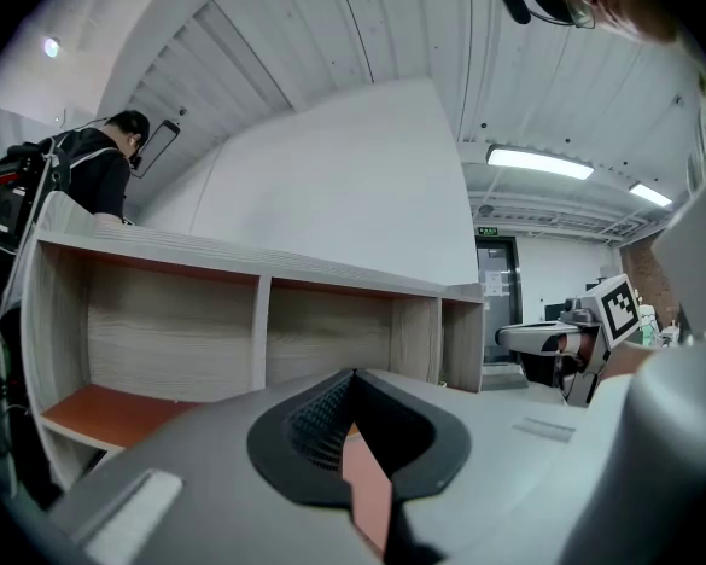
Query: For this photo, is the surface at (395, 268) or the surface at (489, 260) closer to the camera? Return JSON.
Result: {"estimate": "surface at (395, 268)"}
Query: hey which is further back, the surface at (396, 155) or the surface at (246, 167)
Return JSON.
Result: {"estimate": "surface at (246, 167)"}
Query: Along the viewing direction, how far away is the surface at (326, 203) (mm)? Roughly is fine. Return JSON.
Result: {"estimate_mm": 815}
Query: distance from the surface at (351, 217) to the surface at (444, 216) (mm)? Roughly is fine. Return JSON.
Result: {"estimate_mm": 380}
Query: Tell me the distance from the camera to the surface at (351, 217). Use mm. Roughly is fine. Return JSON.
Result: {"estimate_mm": 760}
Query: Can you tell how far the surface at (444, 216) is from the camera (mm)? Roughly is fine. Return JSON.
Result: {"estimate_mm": 646}
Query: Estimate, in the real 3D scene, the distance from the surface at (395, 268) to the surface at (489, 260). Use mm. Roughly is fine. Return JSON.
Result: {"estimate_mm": 3301}
